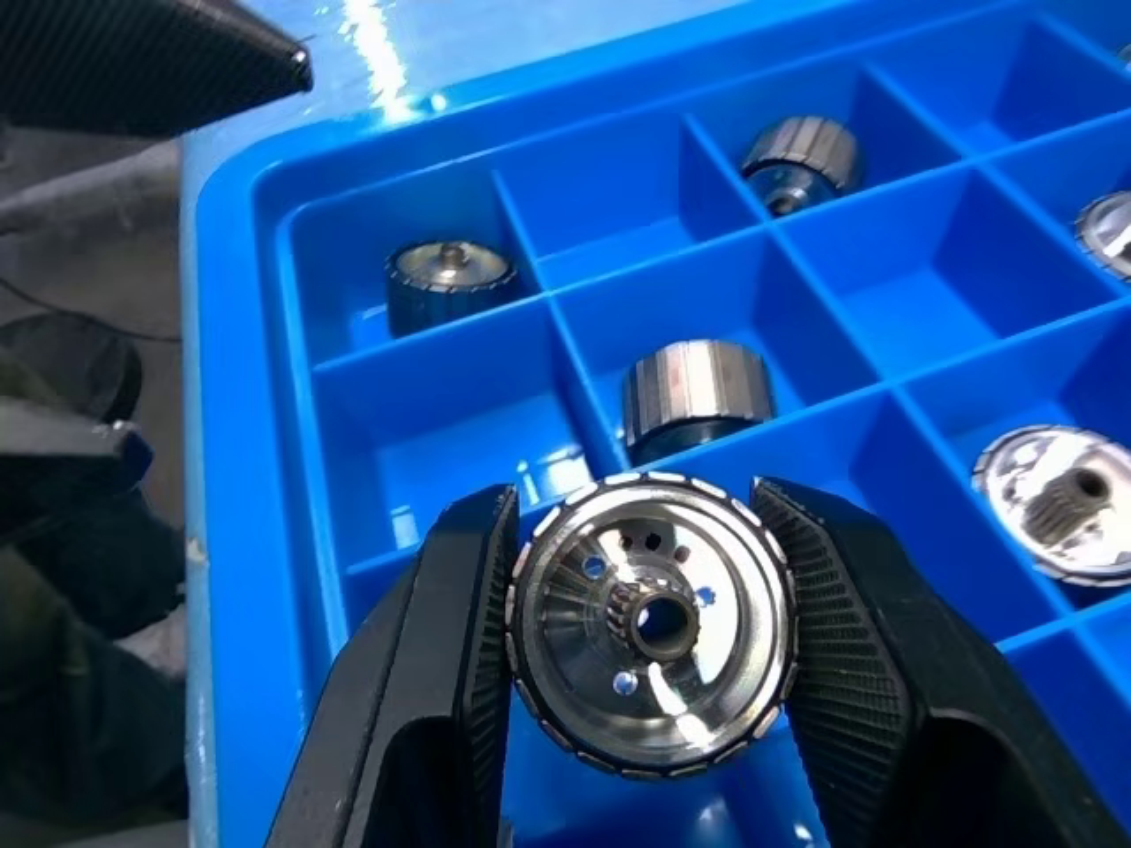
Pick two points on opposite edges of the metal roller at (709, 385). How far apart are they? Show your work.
Actual size ≈ 3.4 cm
Endpoints: (625, 415), (763, 367)
Size in the image = √((763 − 625)² + (415 − 367)²) = 146 px
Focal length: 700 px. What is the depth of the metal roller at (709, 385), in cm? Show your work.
Distance = focal length × actual size / size in the image = 700 × 3.4 / 146 = 16.3 cm
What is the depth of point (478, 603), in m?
0.072
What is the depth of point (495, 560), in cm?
7.9
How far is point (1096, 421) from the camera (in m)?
0.162
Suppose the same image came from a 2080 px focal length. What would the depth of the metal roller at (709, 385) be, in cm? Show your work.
Distance = focal length × actual size / size in the image = 2080 × 3.4 / 146 = 48.4 cm
